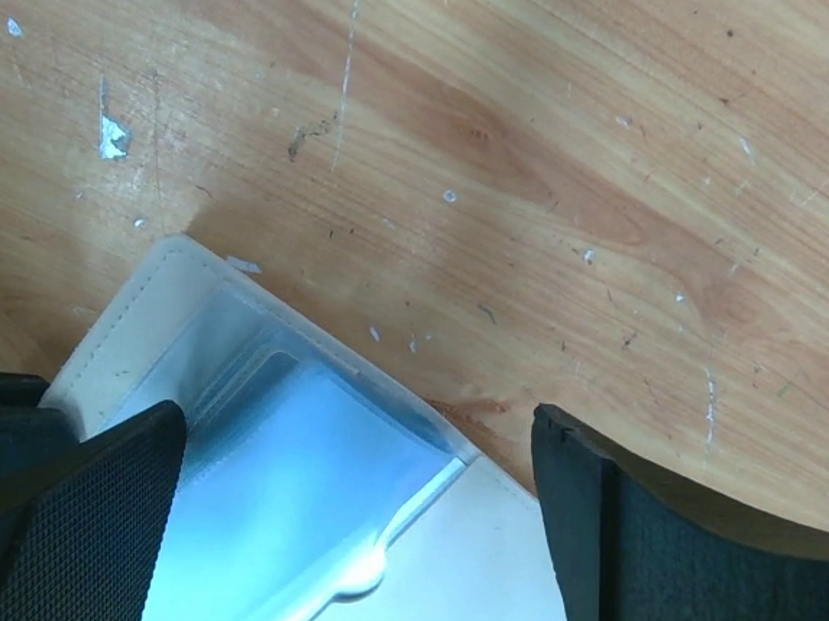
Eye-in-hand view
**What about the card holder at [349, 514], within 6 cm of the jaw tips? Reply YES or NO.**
YES

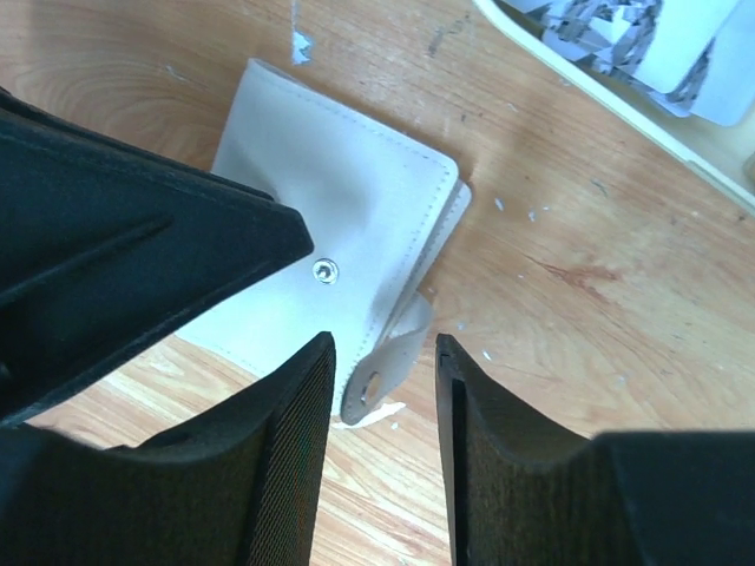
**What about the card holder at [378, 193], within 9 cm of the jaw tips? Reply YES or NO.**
YES

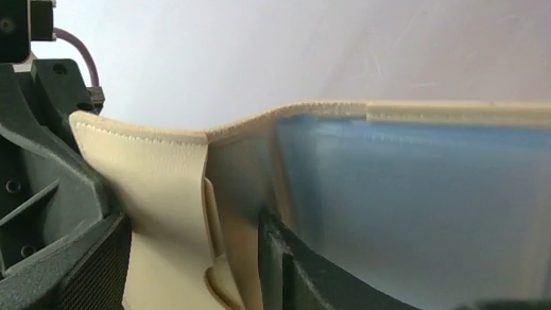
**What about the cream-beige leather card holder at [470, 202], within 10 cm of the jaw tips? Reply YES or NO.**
YES

